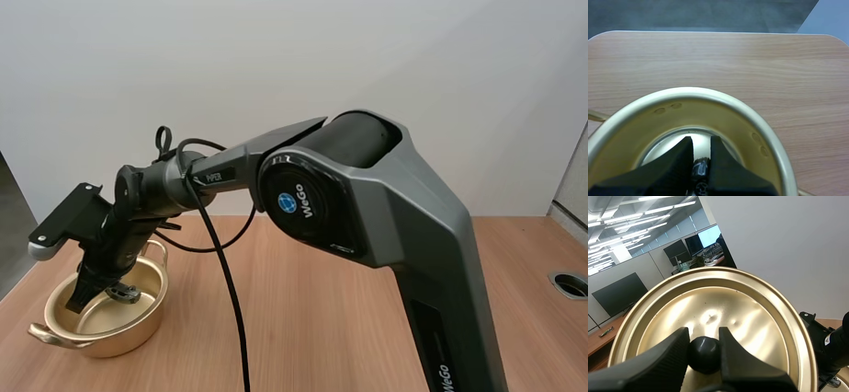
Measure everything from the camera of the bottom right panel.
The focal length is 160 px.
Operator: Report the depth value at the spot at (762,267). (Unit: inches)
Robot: 26.2 inches, roughly.
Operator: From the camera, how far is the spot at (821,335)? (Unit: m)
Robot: The spot at (821,335) sits about 0.324 metres away.
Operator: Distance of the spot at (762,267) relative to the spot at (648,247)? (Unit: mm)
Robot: That's roughly 4443 millimetres.
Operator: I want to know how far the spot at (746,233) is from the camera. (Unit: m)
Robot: About 0.616 metres from the camera.
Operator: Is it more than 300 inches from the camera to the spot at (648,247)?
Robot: No
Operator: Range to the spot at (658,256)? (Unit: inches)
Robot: Close to 128.0 inches.
